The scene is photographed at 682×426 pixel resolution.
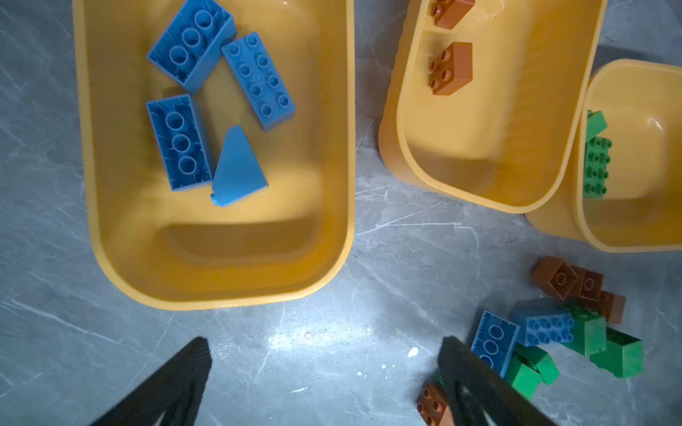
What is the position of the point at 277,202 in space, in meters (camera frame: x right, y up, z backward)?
(-0.047, 0.011, -0.220)

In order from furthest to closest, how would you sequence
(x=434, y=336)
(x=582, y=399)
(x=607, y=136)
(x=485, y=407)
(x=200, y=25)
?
(x=582, y=399) > (x=607, y=136) > (x=434, y=336) > (x=200, y=25) > (x=485, y=407)

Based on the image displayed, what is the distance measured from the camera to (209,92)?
0.669 feet

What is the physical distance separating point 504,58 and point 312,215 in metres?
0.262

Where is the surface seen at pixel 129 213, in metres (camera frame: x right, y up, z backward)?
(-0.139, 0.002, -0.166)

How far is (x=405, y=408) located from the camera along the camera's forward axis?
10.33 inches

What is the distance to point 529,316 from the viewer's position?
268 millimetres

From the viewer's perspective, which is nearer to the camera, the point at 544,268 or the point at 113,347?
the point at 113,347

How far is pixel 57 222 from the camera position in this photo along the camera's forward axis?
19.1 cm

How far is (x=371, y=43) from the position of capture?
0.232m

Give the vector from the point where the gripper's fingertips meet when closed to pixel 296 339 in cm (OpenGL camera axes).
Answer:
(-3.1, -6.3, -14.1)

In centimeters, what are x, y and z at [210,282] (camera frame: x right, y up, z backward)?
(-8.9, -4.7, -17.9)

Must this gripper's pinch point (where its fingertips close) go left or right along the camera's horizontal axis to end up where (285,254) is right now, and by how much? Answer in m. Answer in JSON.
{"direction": "left", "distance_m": 0.039}

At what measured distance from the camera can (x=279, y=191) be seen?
21.9 cm

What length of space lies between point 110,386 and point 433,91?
393 millimetres

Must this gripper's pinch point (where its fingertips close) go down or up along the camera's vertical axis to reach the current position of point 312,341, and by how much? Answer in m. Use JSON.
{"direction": "down", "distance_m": 0.067}

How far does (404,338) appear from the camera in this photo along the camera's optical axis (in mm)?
258

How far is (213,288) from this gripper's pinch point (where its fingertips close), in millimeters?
110

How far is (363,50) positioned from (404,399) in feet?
1.129

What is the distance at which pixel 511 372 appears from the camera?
25.3 cm

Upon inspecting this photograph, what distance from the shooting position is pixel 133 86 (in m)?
0.173

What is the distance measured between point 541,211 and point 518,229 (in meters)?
0.037

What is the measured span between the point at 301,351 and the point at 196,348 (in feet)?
0.567

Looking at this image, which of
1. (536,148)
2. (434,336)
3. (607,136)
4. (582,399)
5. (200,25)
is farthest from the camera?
(582,399)

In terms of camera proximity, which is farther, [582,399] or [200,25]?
[582,399]

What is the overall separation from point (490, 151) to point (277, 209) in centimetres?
23.6
